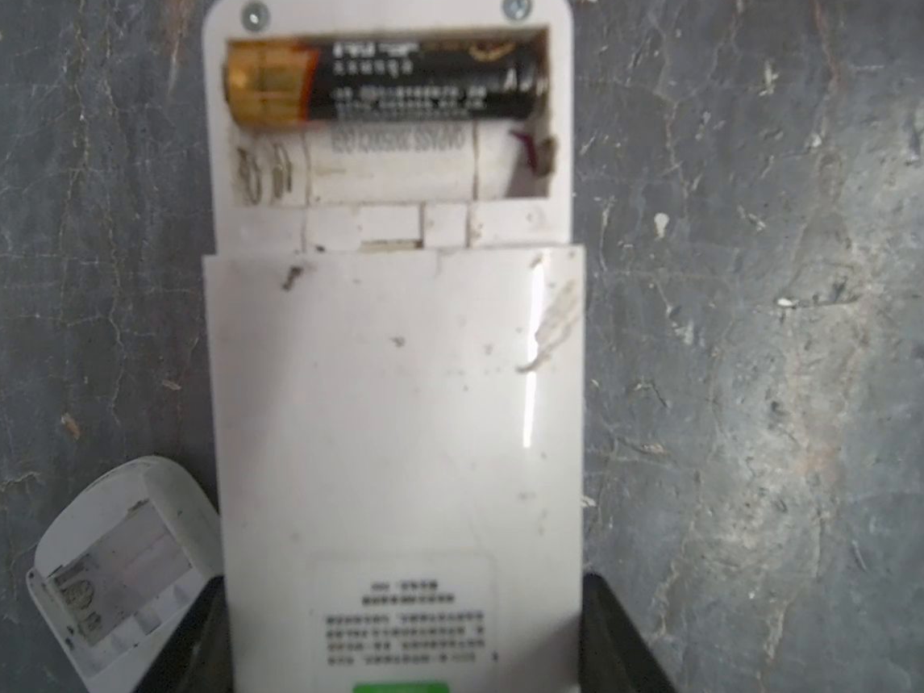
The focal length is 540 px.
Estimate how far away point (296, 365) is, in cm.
7.8
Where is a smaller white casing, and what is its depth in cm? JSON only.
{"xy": [92, 536], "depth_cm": 15.9}
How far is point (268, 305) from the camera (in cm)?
7.7
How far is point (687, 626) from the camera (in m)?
0.142
